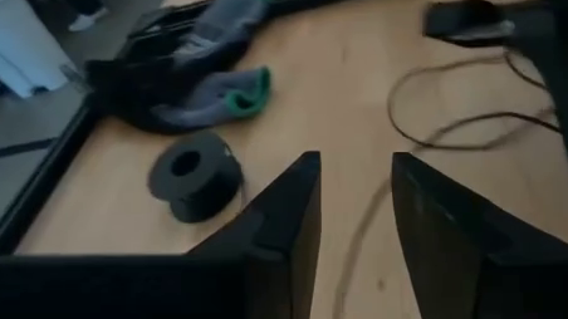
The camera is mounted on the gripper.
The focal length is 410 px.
The breadth of the spool is about 7 cm.
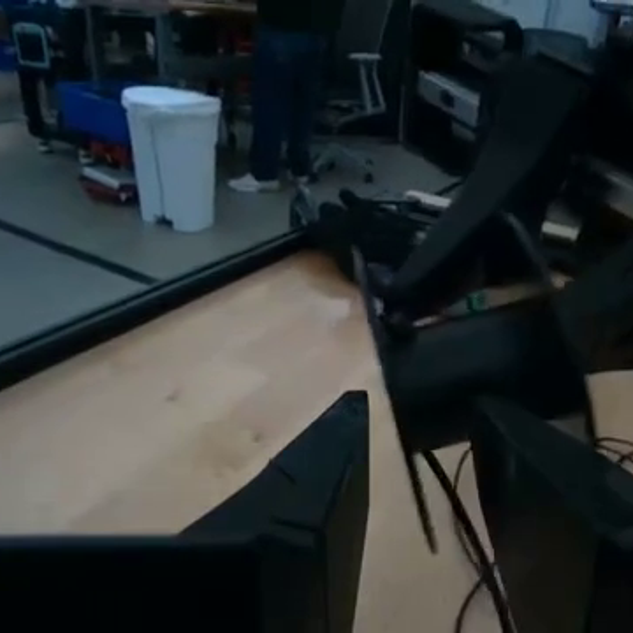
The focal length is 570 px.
The breadth of the white bin is about 36 cm.
